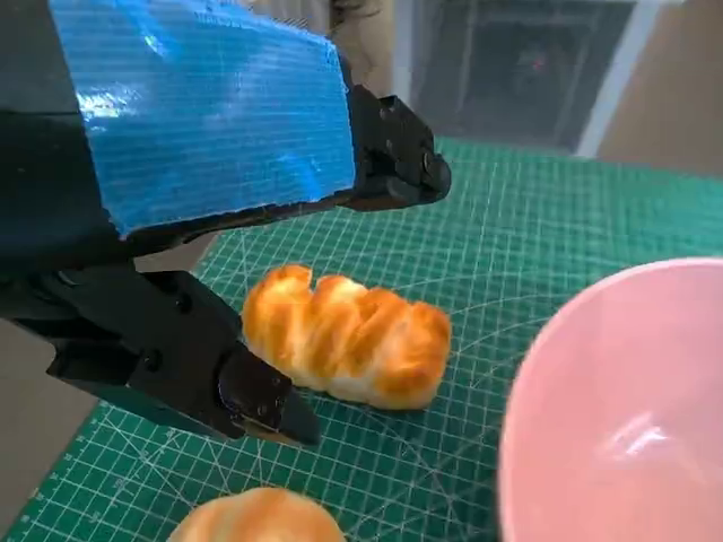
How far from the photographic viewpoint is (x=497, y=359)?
25.3 cm

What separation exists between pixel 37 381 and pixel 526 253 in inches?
12.27

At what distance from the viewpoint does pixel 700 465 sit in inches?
7.38

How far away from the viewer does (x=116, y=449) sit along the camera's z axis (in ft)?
0.74

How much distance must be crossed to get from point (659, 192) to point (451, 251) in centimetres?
17.4

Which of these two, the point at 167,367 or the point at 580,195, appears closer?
the point at 167,367

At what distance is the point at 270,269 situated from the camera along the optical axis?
300 millimetres

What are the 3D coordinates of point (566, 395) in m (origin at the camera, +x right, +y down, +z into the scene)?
(0.082, 0.049, 0.176)

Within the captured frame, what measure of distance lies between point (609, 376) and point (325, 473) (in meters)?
0.14

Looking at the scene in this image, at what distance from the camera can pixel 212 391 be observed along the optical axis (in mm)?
86

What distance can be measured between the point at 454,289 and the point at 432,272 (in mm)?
19

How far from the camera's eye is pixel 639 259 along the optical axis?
295mm

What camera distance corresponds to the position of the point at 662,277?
0.17 meters

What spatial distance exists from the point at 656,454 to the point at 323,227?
234mm

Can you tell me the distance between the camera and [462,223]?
32.3 centimetres

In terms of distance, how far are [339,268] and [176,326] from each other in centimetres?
22.0

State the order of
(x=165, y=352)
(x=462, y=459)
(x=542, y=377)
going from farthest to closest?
1. (x=462, y=459)
2. (x=542, y=377)
3. (x=165, y=352)

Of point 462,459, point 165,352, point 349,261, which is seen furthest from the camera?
point 349,261

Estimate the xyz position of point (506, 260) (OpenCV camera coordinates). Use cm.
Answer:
(9.9, -0.9, 29.9)

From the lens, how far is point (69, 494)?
213 mm

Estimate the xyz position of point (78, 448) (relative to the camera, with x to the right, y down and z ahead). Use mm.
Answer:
(-145, 90, 226)

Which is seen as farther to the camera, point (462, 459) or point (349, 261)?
point (349, 261)
